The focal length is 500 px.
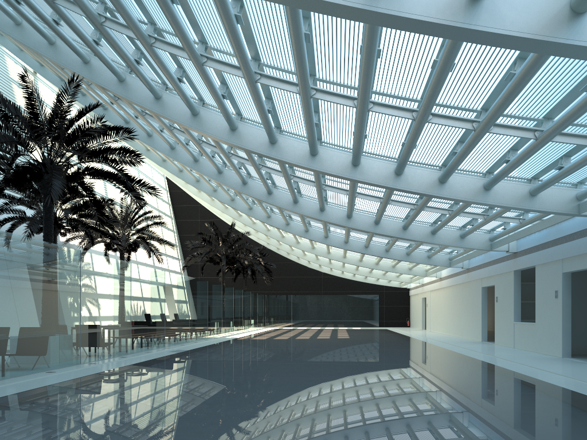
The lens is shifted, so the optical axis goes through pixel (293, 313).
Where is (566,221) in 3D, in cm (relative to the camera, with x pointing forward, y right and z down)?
(1295, 707, -237)

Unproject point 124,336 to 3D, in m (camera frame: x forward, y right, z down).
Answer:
(13.93, -4.72, 0.66)

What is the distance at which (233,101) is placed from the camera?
10.6m

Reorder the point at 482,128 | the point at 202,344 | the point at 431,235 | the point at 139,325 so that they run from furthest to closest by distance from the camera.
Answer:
the point at 202,344
the point at 431,235
the point at 139,325
the point at 482,128

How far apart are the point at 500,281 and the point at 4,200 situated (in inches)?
762

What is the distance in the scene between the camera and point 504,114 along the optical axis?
25.8 ft

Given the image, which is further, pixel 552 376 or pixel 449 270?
pixel 449 270

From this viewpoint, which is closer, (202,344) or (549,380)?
(549,380)

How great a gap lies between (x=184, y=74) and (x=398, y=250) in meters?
14.8

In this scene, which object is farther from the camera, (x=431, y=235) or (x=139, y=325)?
(x=431, y=235)

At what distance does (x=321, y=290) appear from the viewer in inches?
1652

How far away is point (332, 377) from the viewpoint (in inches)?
375

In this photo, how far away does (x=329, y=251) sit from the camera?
28694mm

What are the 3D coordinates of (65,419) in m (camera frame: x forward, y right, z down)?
(5.79, -2.65, 1.24)

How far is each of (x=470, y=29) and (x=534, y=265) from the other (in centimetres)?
1176

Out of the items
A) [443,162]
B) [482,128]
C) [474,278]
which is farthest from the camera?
[474,278]

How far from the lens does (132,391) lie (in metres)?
7.91

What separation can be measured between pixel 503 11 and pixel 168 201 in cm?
4014

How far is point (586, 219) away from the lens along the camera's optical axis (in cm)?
1191

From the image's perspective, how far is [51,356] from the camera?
10.4 meters

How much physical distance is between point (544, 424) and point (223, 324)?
2156cm

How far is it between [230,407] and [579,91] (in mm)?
6390

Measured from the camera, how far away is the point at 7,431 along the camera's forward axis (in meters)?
5.20
